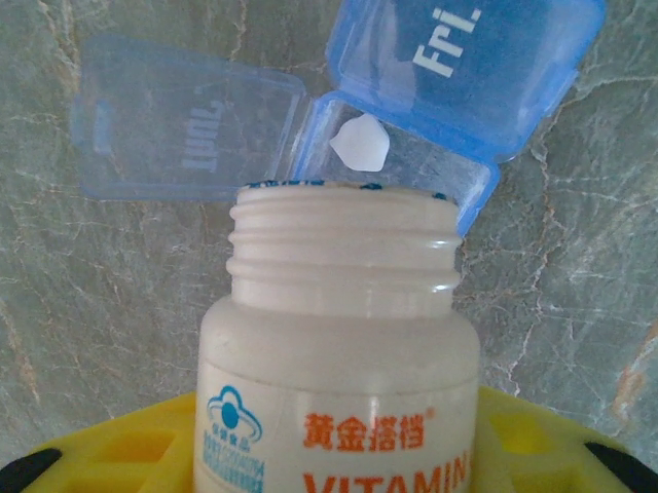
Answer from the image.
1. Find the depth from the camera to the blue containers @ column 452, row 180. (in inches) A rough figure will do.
It's about 4 inches away.
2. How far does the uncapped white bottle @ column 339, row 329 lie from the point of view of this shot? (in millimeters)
Around 60 millimeters.
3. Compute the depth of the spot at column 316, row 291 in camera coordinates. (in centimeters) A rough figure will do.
About 6 centimeters from the camera.
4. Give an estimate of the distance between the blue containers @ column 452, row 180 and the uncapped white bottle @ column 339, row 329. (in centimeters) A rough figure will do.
They're about 5 centimeters apart.
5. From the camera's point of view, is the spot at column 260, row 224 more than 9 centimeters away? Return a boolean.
false
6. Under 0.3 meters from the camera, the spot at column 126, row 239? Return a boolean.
true
